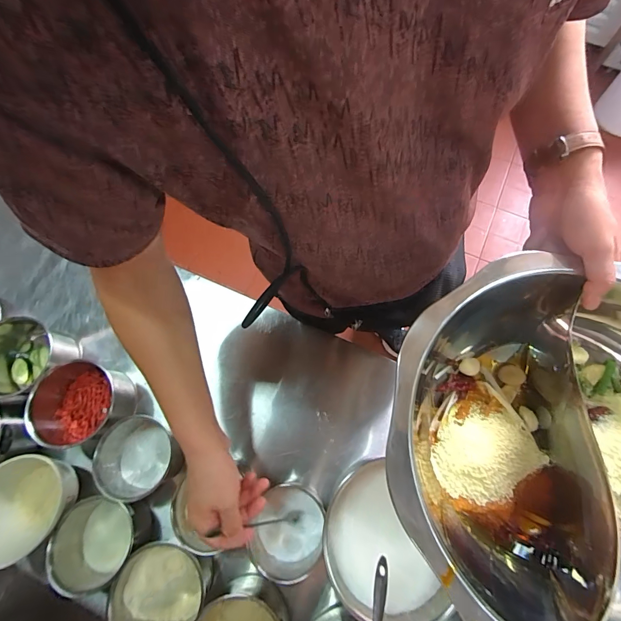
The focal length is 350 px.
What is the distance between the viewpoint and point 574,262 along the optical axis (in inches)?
13.85

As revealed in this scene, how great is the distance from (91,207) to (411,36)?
0.240 metres

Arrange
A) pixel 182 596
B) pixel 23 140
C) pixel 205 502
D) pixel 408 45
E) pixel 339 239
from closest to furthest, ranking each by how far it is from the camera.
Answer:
pixel 23 140
pixel 408 45
pixel 339 239
pixel 205 502
pixel 182 596

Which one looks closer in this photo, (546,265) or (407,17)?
(407,17)

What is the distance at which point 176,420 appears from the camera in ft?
1.452

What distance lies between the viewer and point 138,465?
63.8 centimetres

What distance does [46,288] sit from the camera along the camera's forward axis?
758 millimetres

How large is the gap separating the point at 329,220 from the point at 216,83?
5.86 inches

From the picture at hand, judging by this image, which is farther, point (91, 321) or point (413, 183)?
point (91, 321)

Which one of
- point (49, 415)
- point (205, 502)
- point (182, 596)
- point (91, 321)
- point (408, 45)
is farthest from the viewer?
point (91, 321)

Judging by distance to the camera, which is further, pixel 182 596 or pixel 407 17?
pixel 182 596

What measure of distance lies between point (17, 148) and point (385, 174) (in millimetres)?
228

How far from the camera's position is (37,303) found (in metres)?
0.746

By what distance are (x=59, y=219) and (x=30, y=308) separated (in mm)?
612

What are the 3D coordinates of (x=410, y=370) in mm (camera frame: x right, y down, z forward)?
(96, 55, 334)

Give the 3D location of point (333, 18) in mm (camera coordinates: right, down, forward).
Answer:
(12, -148, 168)

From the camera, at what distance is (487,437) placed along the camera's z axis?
1.284 ft

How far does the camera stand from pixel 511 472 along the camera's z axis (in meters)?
0.380

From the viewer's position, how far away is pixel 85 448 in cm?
67.4

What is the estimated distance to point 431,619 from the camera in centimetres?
47.4

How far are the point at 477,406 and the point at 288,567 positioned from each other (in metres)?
0.392

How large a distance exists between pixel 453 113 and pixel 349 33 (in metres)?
0.122

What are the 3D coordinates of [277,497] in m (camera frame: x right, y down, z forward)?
(-0.050, 0.300, 0.597)
